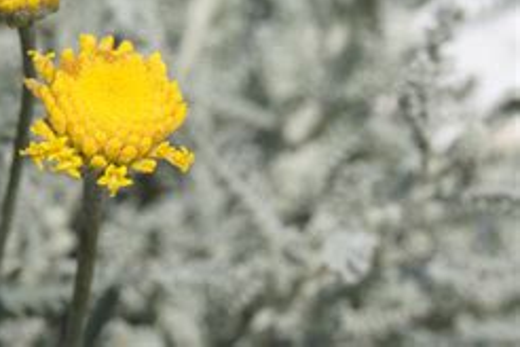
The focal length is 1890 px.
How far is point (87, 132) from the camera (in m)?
0.174
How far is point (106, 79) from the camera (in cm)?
17.8
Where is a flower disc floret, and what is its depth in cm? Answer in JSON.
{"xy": [106, 113], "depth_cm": 17.3}
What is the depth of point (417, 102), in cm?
23.6
